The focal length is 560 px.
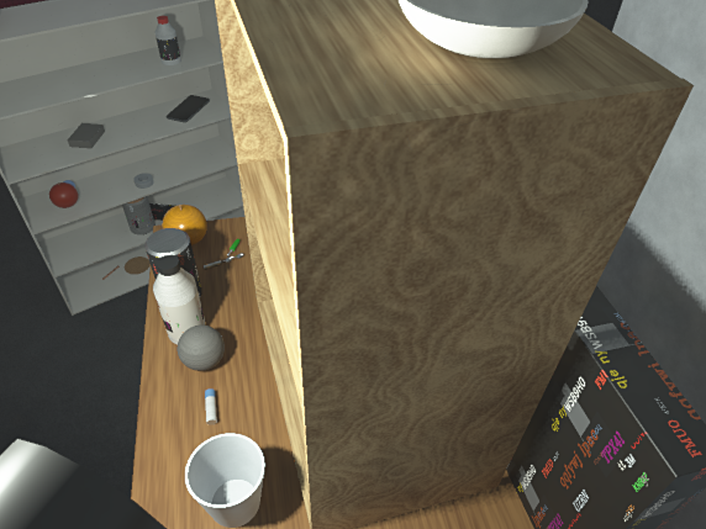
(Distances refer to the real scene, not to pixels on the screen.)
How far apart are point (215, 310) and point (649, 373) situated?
0.642 metres

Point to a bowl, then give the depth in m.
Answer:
(491,4), 0.395 m

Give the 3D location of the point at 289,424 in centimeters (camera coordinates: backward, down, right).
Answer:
(-75.4, 21.8, -8.7)

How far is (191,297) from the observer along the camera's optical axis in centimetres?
80.5

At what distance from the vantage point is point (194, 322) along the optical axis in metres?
0.834

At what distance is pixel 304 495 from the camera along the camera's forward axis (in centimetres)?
68.4

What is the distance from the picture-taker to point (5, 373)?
175.1 cm

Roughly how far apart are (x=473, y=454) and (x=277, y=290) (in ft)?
0.932

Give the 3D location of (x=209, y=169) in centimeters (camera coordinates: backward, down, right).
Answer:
(-193.5, -32.5, -49.5)

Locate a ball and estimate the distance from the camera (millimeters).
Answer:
[200,348], 781 millimeters

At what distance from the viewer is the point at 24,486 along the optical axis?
197mm

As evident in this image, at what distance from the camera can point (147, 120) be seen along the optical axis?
1.806 meters

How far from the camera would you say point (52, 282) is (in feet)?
6.678

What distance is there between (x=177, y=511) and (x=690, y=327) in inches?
30.98

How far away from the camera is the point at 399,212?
0.336 m

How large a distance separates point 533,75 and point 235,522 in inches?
22.47
